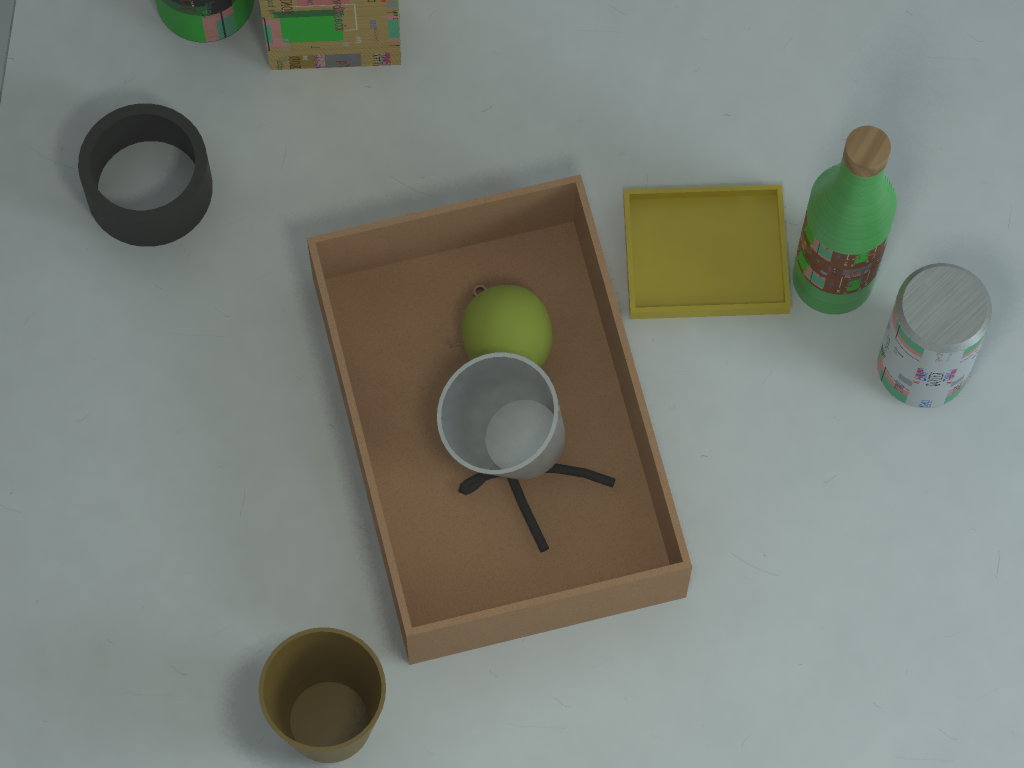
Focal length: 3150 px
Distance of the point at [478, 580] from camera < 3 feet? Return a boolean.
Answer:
False
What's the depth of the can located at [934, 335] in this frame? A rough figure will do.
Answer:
7 feet
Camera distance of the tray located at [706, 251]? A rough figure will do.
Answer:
8 feet
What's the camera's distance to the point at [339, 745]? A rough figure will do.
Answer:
7 feet
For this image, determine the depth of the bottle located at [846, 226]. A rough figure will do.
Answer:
7 feet
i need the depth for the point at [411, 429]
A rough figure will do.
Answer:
7 feet
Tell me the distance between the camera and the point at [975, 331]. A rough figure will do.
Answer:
7 feet
